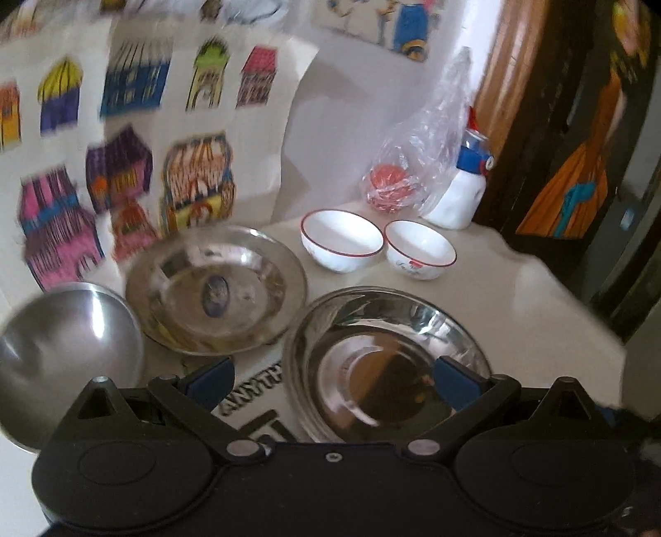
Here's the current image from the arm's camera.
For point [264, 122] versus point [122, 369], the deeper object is point [264, 122].
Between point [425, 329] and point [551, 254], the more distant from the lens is point [551, 254].
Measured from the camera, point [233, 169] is 0.28 m away.
